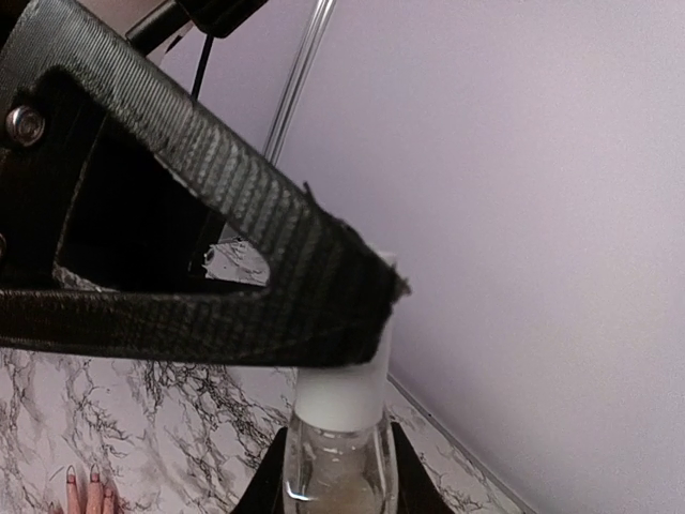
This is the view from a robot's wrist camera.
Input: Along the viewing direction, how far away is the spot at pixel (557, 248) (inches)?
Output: Depth: 19.2 in.
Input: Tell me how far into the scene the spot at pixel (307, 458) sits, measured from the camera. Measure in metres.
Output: 0.066 m, roughly.
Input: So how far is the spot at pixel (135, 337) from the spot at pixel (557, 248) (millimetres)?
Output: Close to 573 mm.
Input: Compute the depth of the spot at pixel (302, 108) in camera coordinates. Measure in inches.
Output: Somewhere near 32.3 in.
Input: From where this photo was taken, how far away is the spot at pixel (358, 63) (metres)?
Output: About 0.701 m.
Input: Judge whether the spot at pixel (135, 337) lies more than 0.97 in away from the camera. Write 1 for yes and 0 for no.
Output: 1
